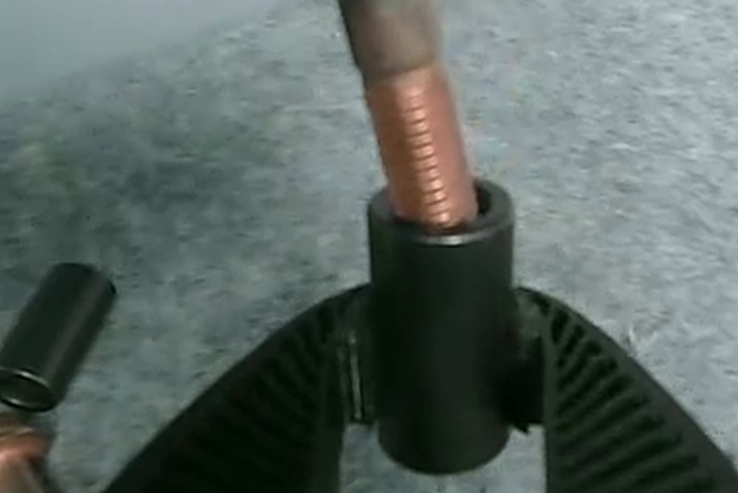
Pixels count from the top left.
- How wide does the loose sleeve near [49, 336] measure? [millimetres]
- approx. 18 mm
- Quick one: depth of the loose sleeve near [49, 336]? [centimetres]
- approx. 20.9 cm
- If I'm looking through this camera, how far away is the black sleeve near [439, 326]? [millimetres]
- approx. 108 mm
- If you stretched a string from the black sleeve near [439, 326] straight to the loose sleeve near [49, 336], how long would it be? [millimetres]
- approx. 143 mm
